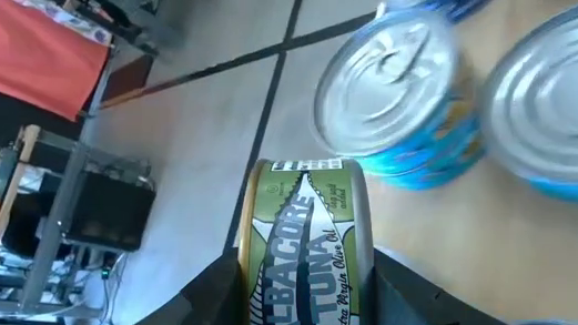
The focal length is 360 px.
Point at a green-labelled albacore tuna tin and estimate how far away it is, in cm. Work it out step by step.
Pixel: (305, 253)
Endpoints: (245, 279), (372, 279)
Size in the image = 372 − 245 = 127 px
True size ≈ 3.0 cm
Distance = focal length × true size / size in the image = 360 × 3.0 / 127 = 8.5 cm
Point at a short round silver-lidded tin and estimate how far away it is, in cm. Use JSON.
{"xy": [549, 104], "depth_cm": 15.7}
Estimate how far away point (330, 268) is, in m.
0.085
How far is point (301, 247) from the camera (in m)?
0.087
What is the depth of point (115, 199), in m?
2.412
